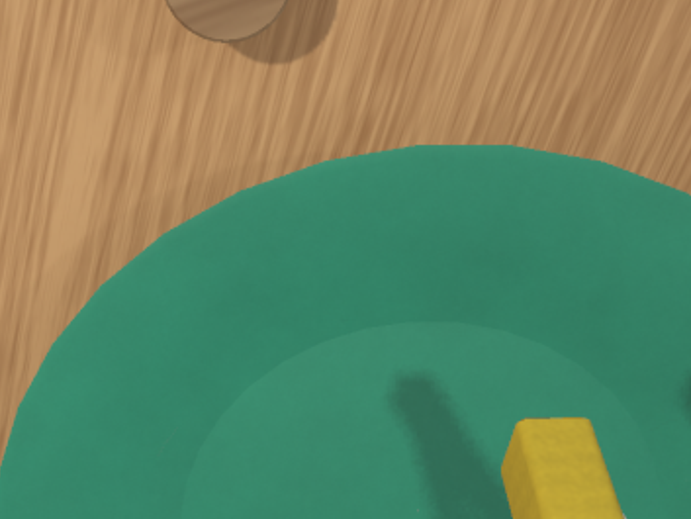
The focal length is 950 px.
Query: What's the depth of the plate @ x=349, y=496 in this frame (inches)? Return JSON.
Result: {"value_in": 11.6}
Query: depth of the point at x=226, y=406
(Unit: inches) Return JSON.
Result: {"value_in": 11.1}
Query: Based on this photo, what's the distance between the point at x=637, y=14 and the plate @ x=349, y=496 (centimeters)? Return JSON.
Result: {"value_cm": 15.6}
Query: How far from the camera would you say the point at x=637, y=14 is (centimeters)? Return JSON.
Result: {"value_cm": 25.7}
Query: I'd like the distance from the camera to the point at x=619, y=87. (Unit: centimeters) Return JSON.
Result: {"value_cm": 26.3}
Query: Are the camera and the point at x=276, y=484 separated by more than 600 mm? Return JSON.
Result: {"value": false}
